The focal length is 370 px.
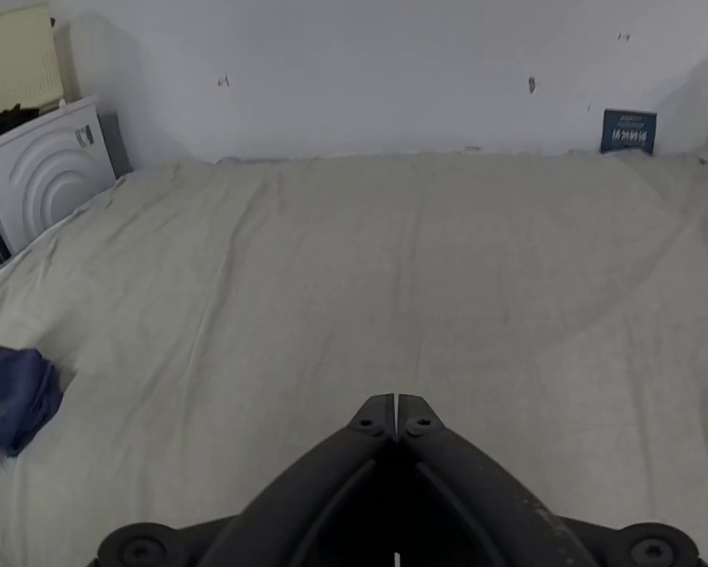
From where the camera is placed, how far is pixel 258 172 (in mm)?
953

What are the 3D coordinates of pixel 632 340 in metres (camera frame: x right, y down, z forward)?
(0.298, 0.072, 0.323)

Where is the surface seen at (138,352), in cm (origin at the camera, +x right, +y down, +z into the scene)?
(-28.6, 9.7, 44.0)

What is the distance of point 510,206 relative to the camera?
60.9 cm

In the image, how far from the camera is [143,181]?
3.559 feet

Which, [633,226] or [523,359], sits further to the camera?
[633,226]

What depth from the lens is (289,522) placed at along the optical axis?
2.33 inches

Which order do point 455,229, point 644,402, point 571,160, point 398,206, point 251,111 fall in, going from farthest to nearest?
point 251,111
point 571,160
point 398,206
point 455,229
point 644,402

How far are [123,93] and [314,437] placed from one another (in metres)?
1.562

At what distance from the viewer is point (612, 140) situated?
0.825 m

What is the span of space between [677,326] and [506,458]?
0.861 feet

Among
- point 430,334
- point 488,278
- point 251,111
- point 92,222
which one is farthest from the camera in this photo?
point 251,111

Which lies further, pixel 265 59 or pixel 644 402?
pixel 265 59

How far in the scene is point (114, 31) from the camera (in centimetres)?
105.1

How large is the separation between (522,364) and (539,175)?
1.782ft

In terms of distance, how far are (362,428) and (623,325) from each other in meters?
0.389

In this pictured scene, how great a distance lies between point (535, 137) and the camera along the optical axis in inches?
35.53

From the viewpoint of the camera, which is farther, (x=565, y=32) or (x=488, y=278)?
(x=565, y=32)

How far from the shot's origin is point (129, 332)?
1.560ft

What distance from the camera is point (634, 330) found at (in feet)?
1.089

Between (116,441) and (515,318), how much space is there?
46.7 cm

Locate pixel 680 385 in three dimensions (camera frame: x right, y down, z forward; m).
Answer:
(0.319, 0.116, 0.264)

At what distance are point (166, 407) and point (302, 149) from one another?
37.82 inches
